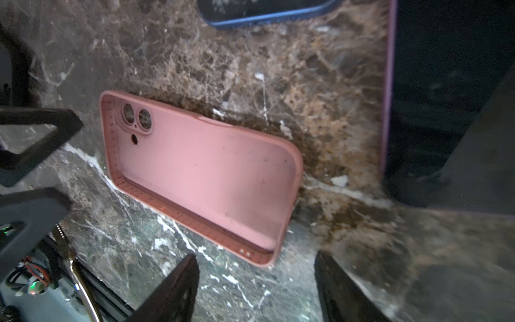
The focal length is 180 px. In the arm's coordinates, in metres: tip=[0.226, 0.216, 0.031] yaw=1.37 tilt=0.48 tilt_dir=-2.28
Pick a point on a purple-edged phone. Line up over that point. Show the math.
Purple-edged phone: at (448, 146)
Going straight down, the gripper lands at: (267, 240)
Gap right in the image ≈ 0.070 m
Gap up in the image ≈ 0.060 m
Image right, in the arm's axes = (cos(yaw), sin(yaw)) = (cos(1.37), sin(1.37)) = (0.199, 0.980)
Image up, in the arm's axes = (-sin(yaw), cos(yaw)) = (-0.980, 0.199)
Move = gap right · image right + gap up · image up = 0.070 · (0.199, 0.980) + 0.060 · (-0.980, 0.199) = (-0.045, 0.081) m
New position = tip + move = (0.226, 0.216) + (-0.045, 0.081) = (0.181, 0.297) m
Distance to move = √((-0.045)² + 0.081²) = 0.093 m
Lined up before moving (within 0.02 m)? 0.093 ≥ 0.02, so no
